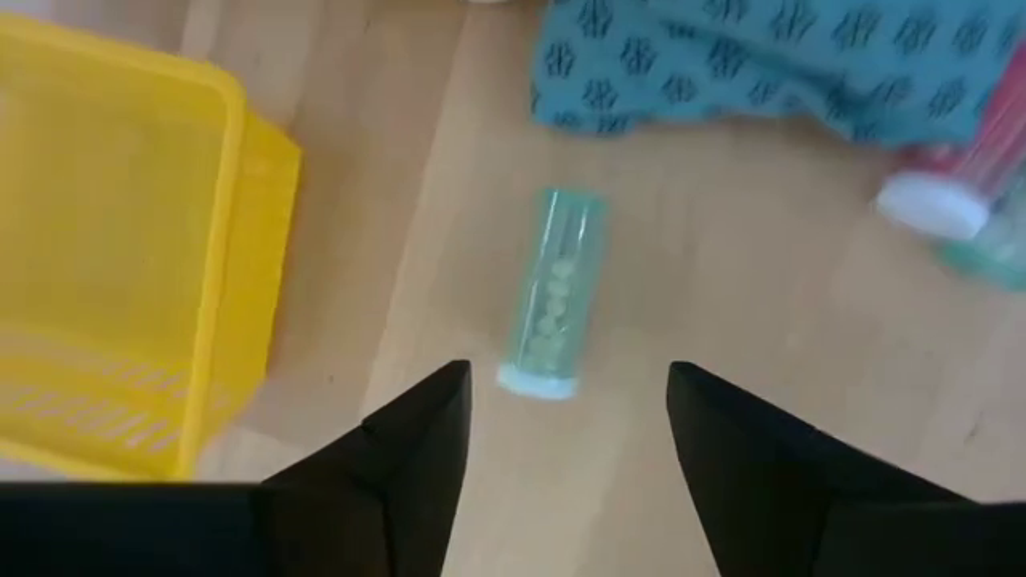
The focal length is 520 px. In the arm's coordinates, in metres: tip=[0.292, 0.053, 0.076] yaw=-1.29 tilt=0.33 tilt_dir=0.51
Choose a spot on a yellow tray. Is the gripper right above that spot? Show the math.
Yellow tray: pixel (113, 255)
Where the gripper would land: (563, 347)
Error right in the picture ≈ -0.160 m
Error up in the picture ≈ 0.030 m
Picture right, in the arm's axes = (cos(yaw), sin(yaw)) = (cos(-1.29), sin(-1.29)) = (0.277, -0.961)
Picture up, in the arm's axes = (-sin(yaw), cos(yaw)) = (0.961, 0.277)
Move = error right × picture right + error up × picture up = -0.160 × (0.277, -0.961) + 0.030 × (0.961, 0.277) = (-0.015, 0.162) m
New position = tip + move = (0.292, 0.053) + (-0.015, 0.162) = (0.277, 0.215) m
Distance to move = √((-0.015)² + 0.162²) = 0.163 m
Lined up (within 0.02 m)? 0.163 ≥ 0.02, so no
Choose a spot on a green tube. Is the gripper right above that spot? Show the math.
Green tube: pixel (552, 289)
Where the gripper would land: (563, 347)
Error right in the picture ≈ -0.004 m
Error up in the picture ≈ 0.019 m
Picture right, in the arm's axes = (cos(yaw), sin(yaw)) = (cos(-1.29), sin(-1.29)) = (0.277, -0.961)
Picture up, in the arm's axes = (-sin(yaw), cos(yaw)) = (0.961, 0.277)
Move = error right × picture right + error up × picture up = -0.004 × (0.277, -0.961) + 0.019 × (0.961, 0.277) = (0.017, 0.009) m
New position = tip + move = (0.292, 0.053) + (0.017, 0.009) = (0.309, 0.062) m
Distance to move = √(0.017² + 0.009²) = 0.019 m
Lined up (within 0.02 m)? 0.019 < 0.02, so yes
